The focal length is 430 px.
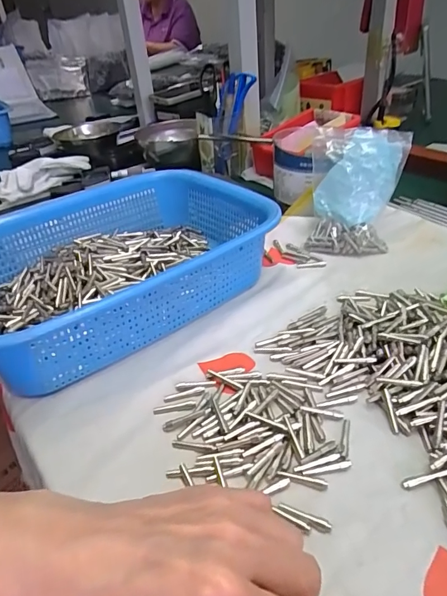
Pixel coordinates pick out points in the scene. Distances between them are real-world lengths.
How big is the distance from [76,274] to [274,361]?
0.209m

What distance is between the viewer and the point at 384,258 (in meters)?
0.443

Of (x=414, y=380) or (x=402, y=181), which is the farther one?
(x=402, y=181)

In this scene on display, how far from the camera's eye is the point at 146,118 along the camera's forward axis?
89.1 cm

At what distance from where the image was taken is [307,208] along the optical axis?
0.490 meters

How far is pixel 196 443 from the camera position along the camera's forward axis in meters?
0.279

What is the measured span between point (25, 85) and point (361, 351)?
1.613 metres

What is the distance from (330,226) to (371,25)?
0.484 m

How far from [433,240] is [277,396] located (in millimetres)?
258

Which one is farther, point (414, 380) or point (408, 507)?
point (414, 380)

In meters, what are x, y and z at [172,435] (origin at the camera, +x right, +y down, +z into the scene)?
(-0.034, 0.090, 0.283)

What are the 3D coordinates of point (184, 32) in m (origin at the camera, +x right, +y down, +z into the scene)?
(-0.193, -1.317, 2.140)

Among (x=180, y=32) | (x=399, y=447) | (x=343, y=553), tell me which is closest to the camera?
(x=343, y=553)

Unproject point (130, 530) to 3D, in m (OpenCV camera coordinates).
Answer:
(-0.035, 0.088, 0.163)

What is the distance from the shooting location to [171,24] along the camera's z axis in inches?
81.24

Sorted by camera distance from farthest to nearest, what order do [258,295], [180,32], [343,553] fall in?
[180,32] > [258,295] > [343,553]

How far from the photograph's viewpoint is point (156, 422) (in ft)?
0.959

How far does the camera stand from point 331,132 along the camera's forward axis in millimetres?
436

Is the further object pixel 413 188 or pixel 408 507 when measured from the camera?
pixel 413 188

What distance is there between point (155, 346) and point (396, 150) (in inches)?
12.04

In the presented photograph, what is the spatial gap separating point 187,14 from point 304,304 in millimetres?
2157

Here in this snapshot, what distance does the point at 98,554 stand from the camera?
0.157m

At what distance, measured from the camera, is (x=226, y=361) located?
0.335m
